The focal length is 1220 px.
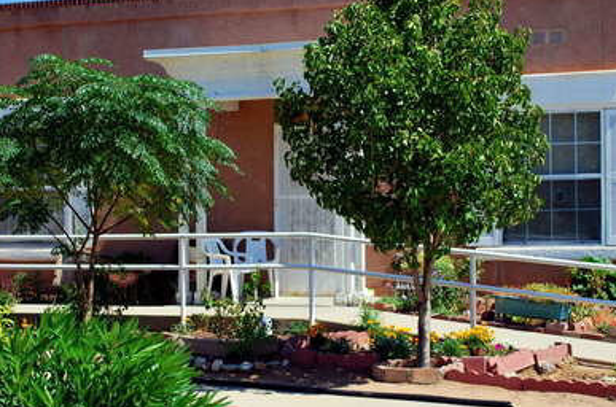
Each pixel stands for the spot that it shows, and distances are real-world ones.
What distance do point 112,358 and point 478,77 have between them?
21.1 feet

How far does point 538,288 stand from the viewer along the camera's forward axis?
15.3 m

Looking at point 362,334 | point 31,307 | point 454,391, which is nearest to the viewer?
point 454,391

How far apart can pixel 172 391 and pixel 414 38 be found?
6396mm

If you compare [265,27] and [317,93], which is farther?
[265,27]

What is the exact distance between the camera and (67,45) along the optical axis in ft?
62.4

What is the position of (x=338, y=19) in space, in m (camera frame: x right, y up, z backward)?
(0.30, 1.82, -12.11)

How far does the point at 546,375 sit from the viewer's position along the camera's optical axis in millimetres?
11866

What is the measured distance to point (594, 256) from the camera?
16423 mm

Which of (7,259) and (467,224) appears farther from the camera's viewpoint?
(7,259)

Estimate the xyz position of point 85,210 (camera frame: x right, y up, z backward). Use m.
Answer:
(-3.27, -0.11, -17.92)

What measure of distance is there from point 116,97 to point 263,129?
596 centimetres

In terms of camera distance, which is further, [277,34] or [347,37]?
[277,34]

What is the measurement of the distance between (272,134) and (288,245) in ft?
5.49

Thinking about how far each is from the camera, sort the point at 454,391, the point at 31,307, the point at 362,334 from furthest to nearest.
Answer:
the point at 31,307 > the point at 362,334 > the point at 454,391

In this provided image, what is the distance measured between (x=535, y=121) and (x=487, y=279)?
507cm

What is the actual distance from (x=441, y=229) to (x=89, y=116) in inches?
145

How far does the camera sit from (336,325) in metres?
14.2

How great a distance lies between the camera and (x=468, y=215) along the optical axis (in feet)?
37.8

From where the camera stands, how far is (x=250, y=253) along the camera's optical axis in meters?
16.8

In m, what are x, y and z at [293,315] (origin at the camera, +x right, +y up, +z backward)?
(-0.17, -1.36, -14.76)

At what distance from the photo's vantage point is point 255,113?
58.9 ft

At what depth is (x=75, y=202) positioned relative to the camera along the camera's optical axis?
18.1 metres
